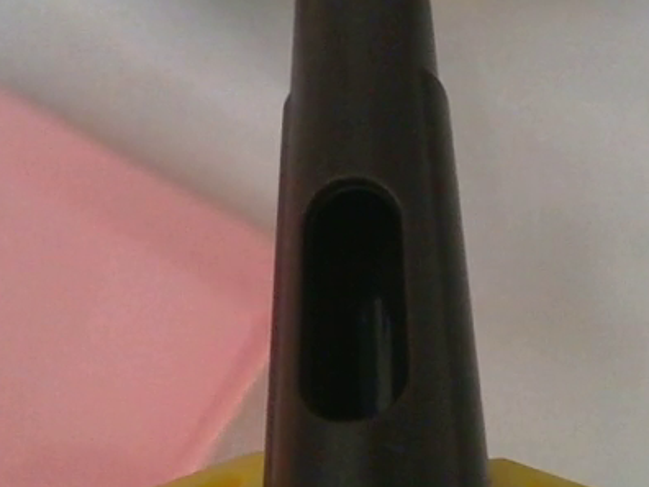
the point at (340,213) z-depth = 8.1 cm.
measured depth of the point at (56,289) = 18.9 cm.
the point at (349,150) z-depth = 8.2 cm.
